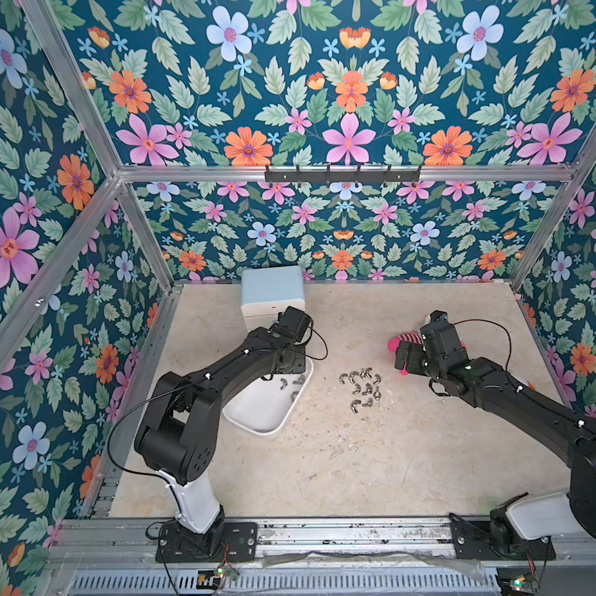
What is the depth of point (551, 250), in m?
1.085
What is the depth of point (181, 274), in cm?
124.5
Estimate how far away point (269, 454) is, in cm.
87.5
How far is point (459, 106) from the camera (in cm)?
83.7
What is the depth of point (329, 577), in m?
0.715
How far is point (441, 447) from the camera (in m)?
0.887
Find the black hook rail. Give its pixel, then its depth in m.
(390, 175), 0.934 m
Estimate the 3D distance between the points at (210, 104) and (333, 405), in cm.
78.2
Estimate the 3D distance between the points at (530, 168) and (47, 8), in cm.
112.0
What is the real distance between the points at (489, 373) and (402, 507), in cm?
38.8
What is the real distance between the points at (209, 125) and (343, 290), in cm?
60.9
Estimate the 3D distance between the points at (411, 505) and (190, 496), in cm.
48.6
